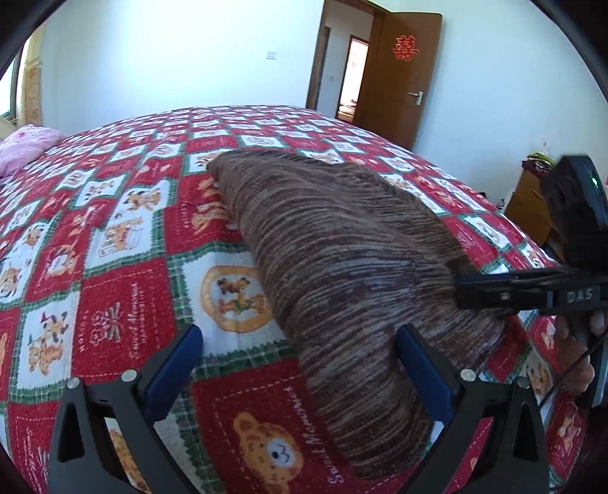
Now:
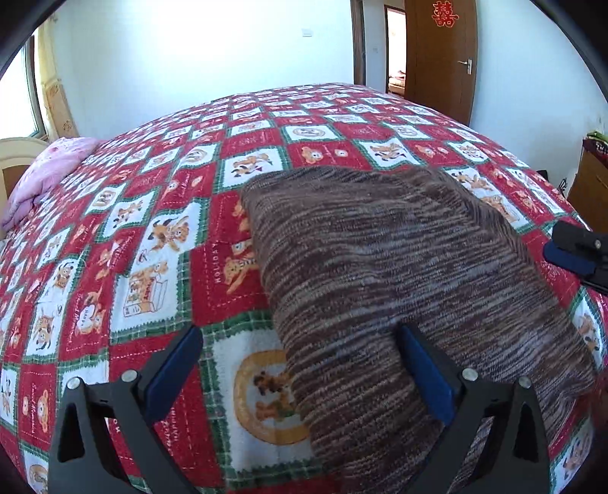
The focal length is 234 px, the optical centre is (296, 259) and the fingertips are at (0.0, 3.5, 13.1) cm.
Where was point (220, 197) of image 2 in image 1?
[187, 177]
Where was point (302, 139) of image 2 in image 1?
[254, 145]
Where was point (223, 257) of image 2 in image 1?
[191, 213]
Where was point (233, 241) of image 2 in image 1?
[199, 203]
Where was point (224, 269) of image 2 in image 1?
[192, 220]
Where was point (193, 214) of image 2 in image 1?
[164, 187]
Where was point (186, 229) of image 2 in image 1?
[158, 197]
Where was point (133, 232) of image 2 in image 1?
[107, 201]
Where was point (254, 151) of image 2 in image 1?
[214, 149]
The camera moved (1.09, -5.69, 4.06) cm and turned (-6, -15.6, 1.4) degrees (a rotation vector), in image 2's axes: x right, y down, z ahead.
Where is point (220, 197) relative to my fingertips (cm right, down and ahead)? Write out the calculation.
Match in image 1: (187, 177)
Lens distortion: too large to triangulate
Estimated depth ≈ 20.9 cm
Right of the camera ≈ -7.3 cm
Down from the camera ≈ -5.9 cm
From the fingertips = (right, down, depth) − fingertips = (-7.3, -5.9, 20.9) − (0.0, 3.5, 13.1) = (-7.3, -9.4, 7.8) cm
Is that point where the fingertips would close? no
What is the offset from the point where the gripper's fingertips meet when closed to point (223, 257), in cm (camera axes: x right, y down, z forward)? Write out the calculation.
Match in image 1: (191, 213)
Lens distortion: small
Without the rotation = (191, 213) rotated by (6, 15.6, -1.4) degrees = (258, 193)
Shift in y = 193 − 257 = -64 px
Pixels from centre = 193 − 259 = -66 px
Depth = (focal length × move down − pixels from centre × move ahead) / shift = (234 × (-5.69) − (-66) × 4.06) / (-64) = (-1331.46 − (-267.96)) / (-64) = -1063.5 / (-64) = 16.6 cm
Right of the camera ≈ -5.4 cm
Down from the camera ≈ -0.1 cm
From the fingertips = (right, down, depth) − fingertips = (-5.4, -0.1, 16.6) − (0.0, 3.5, 13.1) = (-5.4, -3.6, 3.5) cm
Is that point where the fingertips would close? no
